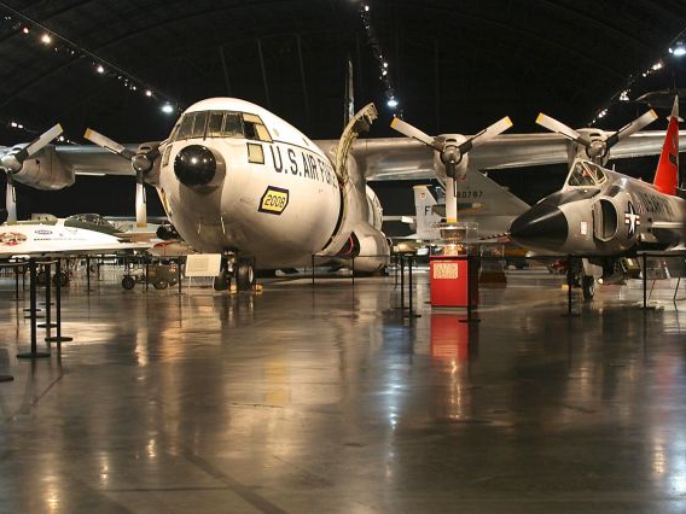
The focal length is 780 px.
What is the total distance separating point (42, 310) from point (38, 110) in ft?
112

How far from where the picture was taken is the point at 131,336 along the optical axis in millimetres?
10190

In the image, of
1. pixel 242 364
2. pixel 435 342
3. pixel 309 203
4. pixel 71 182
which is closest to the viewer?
pixel 242 364

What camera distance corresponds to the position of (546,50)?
43.6m

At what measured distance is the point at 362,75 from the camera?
170 ft

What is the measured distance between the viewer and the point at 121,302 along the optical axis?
675 inches

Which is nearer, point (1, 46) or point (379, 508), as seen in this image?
point (379, 508)

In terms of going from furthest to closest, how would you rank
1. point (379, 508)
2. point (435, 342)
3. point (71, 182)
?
point (71, 182), point (435, 342), point (379, 508)

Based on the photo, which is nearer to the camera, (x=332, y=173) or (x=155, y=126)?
(x=332, y=173)

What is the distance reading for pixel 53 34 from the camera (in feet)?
112

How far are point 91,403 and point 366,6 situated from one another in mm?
37356

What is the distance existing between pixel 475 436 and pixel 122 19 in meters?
38.2

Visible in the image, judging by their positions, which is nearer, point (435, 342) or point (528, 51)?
point (435, 342)

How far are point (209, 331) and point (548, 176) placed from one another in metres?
48.8

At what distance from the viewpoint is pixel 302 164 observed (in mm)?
17540

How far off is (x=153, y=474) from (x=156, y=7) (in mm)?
38379

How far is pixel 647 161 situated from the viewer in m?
51.4

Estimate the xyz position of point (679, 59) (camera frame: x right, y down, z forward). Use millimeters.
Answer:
(15271, -8964, 35453)

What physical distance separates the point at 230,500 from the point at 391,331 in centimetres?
710

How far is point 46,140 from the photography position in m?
22.3

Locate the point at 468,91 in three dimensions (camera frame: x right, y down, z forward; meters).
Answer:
(8.37, -11.11, 52.39)

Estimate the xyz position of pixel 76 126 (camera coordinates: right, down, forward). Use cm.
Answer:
(-1674, -824, 4944)

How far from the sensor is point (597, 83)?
4484 cm
